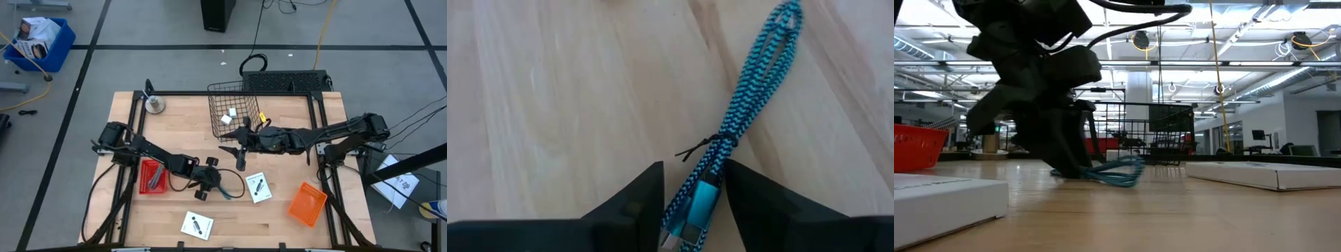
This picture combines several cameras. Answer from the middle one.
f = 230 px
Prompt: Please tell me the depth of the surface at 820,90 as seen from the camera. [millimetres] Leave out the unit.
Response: 104

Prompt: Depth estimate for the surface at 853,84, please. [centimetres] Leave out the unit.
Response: 10.4

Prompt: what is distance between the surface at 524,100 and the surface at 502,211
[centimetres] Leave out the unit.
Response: 5.9

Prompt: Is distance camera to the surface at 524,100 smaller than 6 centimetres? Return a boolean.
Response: False

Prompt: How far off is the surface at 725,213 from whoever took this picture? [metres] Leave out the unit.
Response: 0.099

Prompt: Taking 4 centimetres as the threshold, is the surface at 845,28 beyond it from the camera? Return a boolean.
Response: True

